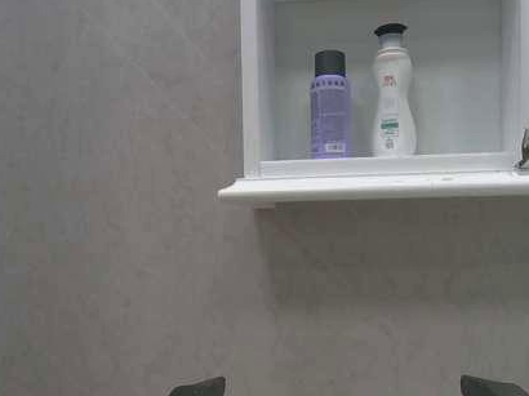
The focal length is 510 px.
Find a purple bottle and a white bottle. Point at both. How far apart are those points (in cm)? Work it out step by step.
Purple bottle: pixel (329, 105), depth ≈ 55.2 cm
White bottle: pixel (390, 92), depth ≈ 54.0 cm
Difference across the image ≈ 6.5 cm
Depth difference = 55.2 - 54.0 = 1.2 cm
Total distance = √(difference across the image² + depth difference²) = √(6.5² + 1.2²) = 6.6 cm
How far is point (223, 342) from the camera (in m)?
0.641
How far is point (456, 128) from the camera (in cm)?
61.5
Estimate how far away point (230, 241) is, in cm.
63.5
